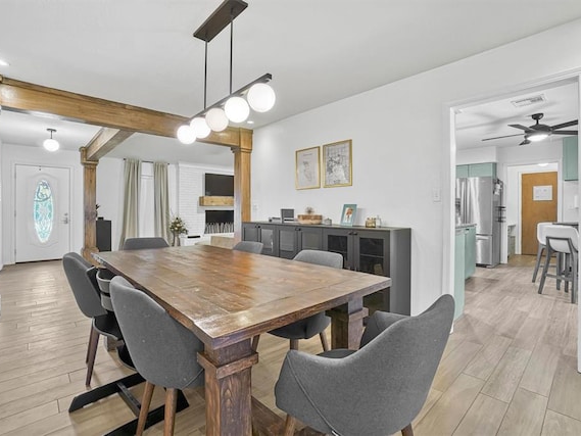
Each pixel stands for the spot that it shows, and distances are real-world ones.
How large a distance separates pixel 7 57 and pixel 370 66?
3164 mm

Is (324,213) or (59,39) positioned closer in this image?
(59,39)

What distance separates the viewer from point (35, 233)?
6231 millimetres

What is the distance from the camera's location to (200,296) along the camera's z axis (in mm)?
1325

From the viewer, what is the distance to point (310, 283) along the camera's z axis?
154 cm

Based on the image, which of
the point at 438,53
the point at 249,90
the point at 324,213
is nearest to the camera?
the point at 249,90

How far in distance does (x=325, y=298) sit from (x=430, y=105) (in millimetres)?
2444

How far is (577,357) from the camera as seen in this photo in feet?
7.21

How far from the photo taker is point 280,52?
2523 millimetres

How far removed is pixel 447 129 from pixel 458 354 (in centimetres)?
192

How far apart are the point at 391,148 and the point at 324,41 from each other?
1.32m

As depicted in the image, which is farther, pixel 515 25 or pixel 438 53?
pixel 438 53

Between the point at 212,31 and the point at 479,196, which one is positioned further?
the point at 479,196

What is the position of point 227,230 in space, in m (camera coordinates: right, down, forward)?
(-1.83, 0.35, 8.67)

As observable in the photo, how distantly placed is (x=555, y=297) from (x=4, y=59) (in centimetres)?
637

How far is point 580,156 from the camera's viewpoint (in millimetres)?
2096

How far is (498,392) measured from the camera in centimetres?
187

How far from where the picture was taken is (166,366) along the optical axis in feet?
3.74

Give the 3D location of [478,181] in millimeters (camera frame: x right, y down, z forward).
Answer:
(3683, -720, 5938)

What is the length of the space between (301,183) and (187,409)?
3027mm

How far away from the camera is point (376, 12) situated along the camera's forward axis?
2024 mm

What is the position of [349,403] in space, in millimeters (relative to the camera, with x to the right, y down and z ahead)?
(179, 561, 909)

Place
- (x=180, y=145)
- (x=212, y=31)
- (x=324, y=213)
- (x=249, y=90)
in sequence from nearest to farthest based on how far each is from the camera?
(x=249, y=90)
(x=212, y=31)
(x=324, y=213)
(x=180, y=145)
